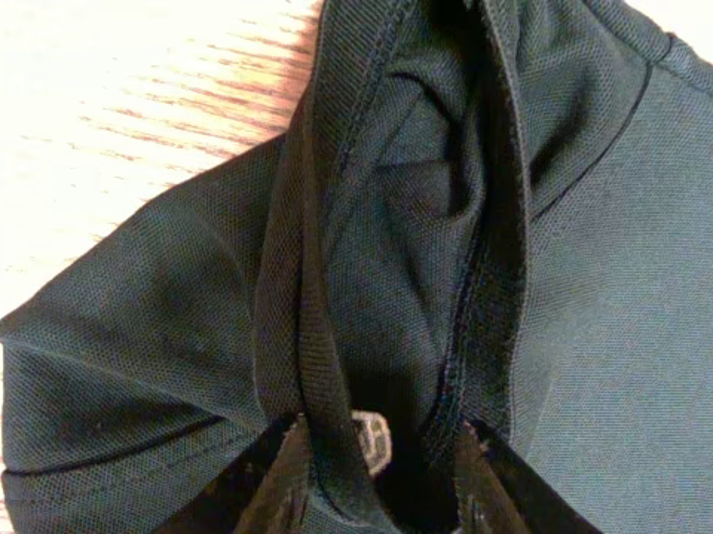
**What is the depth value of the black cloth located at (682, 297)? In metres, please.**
0.129 m.

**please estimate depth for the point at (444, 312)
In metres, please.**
0.117 m.

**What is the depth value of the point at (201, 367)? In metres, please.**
0.119 m.

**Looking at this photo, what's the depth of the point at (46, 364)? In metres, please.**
0.121 m.

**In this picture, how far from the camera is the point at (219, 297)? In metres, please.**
0.118 m.

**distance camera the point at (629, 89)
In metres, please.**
0.115 m.

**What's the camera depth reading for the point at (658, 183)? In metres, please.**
0.122 m.

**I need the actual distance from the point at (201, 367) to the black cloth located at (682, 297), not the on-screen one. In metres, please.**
0.130 m.

